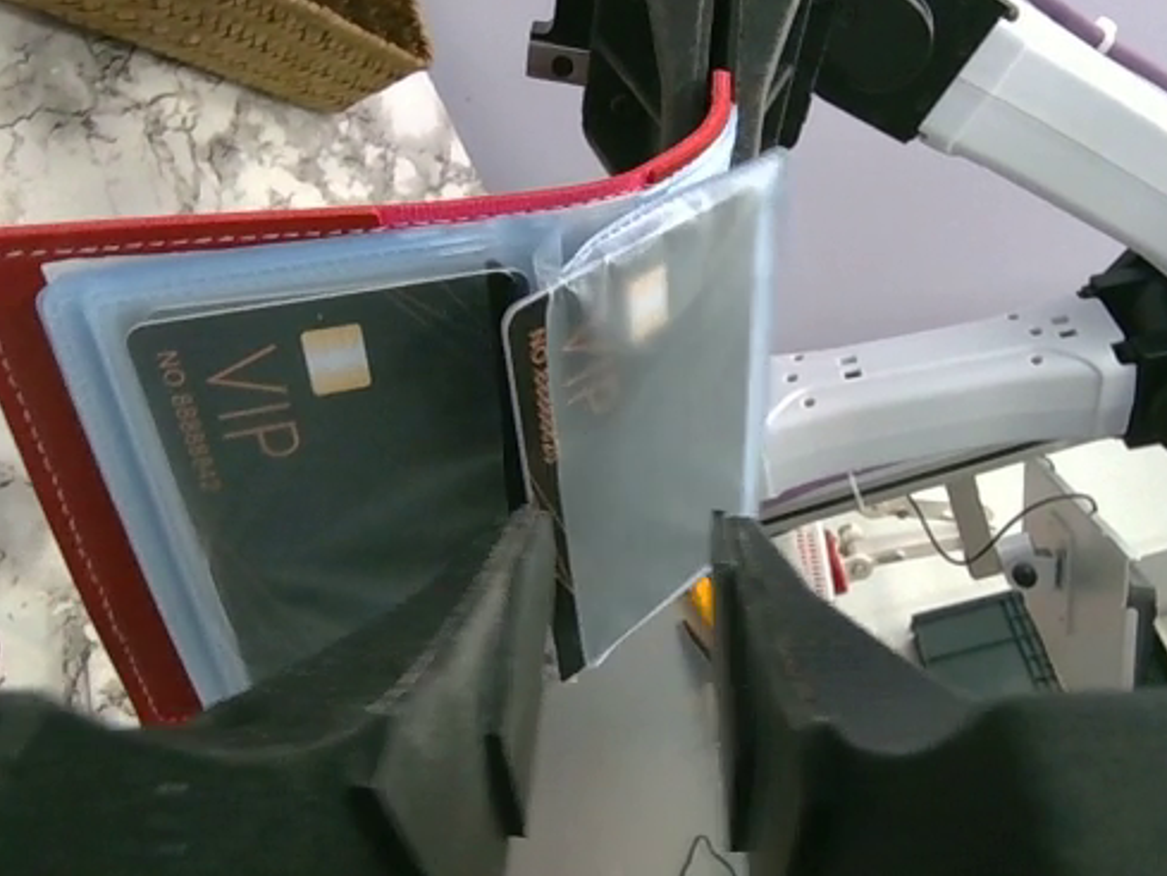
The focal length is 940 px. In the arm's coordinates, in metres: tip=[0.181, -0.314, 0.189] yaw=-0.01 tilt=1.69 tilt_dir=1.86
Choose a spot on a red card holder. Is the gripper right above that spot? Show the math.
Red card holder: pixel (163, 698)
Going straight down, the gripper lands: left of the picture
Offset right in the picture ≈ -0.010 m (as if seen from straight overhead; perspective puts the point's pixel right of the landing spot)
Offset up in the picture ≈ -0.017 m
Picture right, in the arm's axes = (cos(yaw), sin(yaw)) = (cos(-0.01), sin(-0.01)) = (1.000, -0.010)
Picture up, in the arm's axes = (-sin(yaw), cos(yaw)) = (0.010, 1.000)
Move = offset right * picture right + offset up * picture up = -0.010 * (1.000, -0.010) + (-0.017) * (0.010, 1.000) = (-0.010, -0.017) m
New position = tip + move = (0.181, -0.314) + (-0.010, -0.017) = (0.171, -0.331) m
Distance to move = sqrt((-0.010)^2 + (-0.017)^2) = 0.01972 m
Lined up (within 0.02 m)? 0.01972 < 0.02, so yes
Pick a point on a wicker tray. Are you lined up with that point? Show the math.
Wicker tray: pixel (311, 22)
Going straight down, the gripper lands: left of the picture
Offset right in the picture ≈ -0.083 m (as if seen from straight overhead; perspective puts the point's pixel right of the landing spot)
Offset up in the picture ≈ 0.286 m
Picture right, in the arm's axes = (cos(yaw), sin(yaw)) = (cos(-0.01), sin(-0.01)) = (1.000, -0.010)
Picture up, in the arm's axes = (-sin(yaw), cos(yaw)) = (0.010, 1.000)
Move = offset right * picture right + offset up * picture up = -0.083 * (1.000, -0.010) + 0.286 * (0.010, 1.000) = (-0.080, 0.287) m
New position = tip + move = (0.181, -0.314) + (-0.080, 0.287) = (0.101, -0.027) m
Distance to move = sqrt((-0.080)^2 + 0.287^2) = 0.298 m
Lined up (within 0.02 m)? 0.298 >= 0.02, so no
